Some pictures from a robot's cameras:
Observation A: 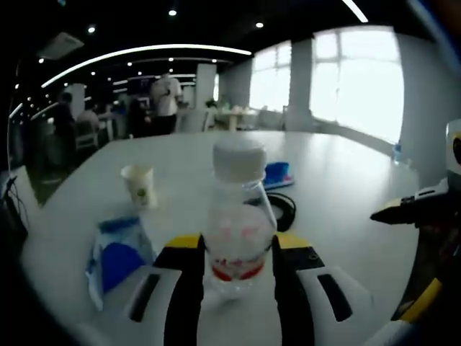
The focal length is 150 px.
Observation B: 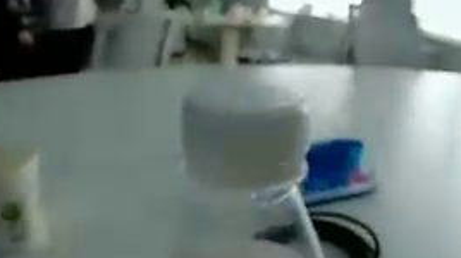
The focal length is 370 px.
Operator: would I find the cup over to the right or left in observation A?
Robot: left
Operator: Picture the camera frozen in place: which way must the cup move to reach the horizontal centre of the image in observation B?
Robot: right
